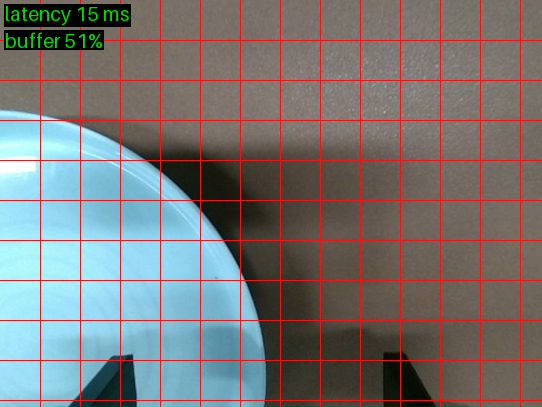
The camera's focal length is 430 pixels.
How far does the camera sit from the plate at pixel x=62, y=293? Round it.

about 18 cm

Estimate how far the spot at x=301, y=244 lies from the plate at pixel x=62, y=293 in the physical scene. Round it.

about 10 cm

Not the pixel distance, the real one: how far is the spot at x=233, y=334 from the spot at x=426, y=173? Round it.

about 10 cm

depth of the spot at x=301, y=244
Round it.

about 16 cm

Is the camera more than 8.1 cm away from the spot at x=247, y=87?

yes

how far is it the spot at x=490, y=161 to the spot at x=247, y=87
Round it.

about 9 cm

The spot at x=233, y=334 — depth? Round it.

about 17 cm

